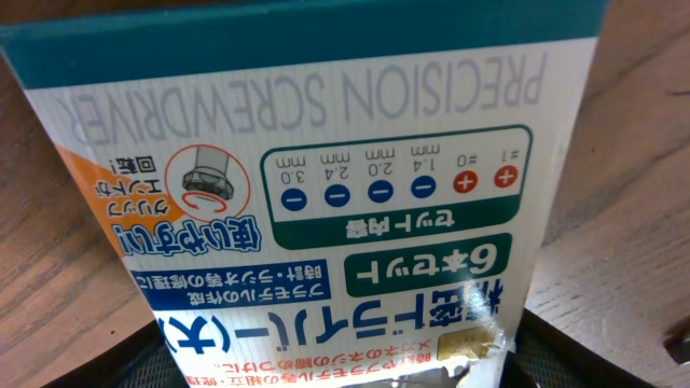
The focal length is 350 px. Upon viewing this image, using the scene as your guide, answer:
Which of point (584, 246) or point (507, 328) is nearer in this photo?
point (507, 328)

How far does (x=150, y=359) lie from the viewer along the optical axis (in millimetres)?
64

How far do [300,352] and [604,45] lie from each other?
0.08 metres

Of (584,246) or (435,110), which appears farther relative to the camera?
(584,246)

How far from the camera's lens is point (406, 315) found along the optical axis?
0.06m

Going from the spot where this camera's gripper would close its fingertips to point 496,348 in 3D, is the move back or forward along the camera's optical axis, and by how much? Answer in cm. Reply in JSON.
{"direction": "back", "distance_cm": 2.3}

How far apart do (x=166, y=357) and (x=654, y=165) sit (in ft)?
0.38

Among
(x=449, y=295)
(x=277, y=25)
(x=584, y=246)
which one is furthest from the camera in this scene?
(x=584, y=246)

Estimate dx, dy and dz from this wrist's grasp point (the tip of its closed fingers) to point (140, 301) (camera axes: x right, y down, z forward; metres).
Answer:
(-0.055, -0.005, 0.001)

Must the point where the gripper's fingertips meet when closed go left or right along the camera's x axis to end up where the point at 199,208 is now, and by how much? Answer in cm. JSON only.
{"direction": "left", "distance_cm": 2.1}

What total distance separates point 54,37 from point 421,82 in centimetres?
4.4

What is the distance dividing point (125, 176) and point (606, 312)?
0.439 ft

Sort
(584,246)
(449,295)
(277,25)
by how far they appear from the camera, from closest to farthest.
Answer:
(277,25) < (449,295) < (584,246)

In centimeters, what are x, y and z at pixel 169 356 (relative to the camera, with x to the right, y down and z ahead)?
(-3.4, 3.2, 6.8)

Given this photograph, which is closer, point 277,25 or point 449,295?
point 277,25

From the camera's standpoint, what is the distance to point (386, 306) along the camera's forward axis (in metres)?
0.06

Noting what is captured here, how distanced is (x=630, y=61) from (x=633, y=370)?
0.383ft

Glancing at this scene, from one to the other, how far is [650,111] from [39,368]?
17.9 centimetres

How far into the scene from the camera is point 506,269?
6.1 cm

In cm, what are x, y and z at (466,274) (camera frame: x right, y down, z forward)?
(2.2, 1.4, 6.0)

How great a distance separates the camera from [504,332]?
0.07 m

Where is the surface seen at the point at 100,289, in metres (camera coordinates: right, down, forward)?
(-0.065, 0.026, 0.093)

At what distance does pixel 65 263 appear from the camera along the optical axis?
0.288ft

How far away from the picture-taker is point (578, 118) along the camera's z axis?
75 millimetres

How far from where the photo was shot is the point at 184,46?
0.04m

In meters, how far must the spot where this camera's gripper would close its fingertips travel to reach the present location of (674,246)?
0.09

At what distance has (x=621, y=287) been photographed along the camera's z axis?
10.3cm
